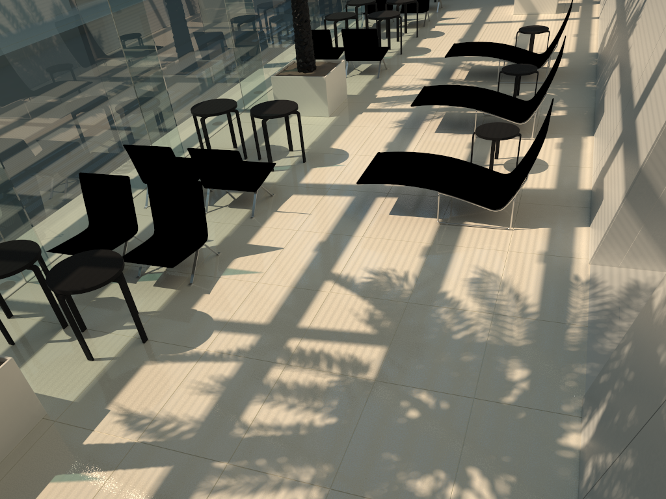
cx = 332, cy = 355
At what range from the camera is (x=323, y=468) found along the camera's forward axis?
13.6ft

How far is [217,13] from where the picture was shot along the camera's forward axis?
359 inches

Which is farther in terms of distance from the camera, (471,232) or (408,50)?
(408,50)

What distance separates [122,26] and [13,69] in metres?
1.80

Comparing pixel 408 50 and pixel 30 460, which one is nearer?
pixel 30 460

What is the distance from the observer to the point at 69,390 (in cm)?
503

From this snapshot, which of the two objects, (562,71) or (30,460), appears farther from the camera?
(562,71)

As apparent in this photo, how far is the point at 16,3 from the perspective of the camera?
19.1 feet

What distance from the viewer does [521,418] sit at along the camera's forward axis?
4.34 metres

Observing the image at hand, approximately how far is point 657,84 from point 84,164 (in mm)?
6394

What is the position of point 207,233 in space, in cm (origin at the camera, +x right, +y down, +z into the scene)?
(-140, -135, 629)

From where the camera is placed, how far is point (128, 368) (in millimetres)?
5187

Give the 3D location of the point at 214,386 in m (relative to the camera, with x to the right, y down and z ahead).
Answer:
(-1.03, 0.27, 4.91)

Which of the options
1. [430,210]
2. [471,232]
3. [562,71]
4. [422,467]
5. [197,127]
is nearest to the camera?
[422,467]

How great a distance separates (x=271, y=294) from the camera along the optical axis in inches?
232

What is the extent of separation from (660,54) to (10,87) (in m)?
6.68

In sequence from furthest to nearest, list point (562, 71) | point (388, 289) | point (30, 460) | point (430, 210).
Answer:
point (562, 71), point (430, 210), point (388, 289), point (30, 460)

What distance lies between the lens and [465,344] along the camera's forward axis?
503cm

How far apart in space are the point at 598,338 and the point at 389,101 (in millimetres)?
6885

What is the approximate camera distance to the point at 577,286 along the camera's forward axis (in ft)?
18.1

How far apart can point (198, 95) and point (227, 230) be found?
3.36m

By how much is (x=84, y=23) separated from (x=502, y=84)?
277 inches

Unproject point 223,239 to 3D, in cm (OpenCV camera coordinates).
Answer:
(-132, -140, 685)
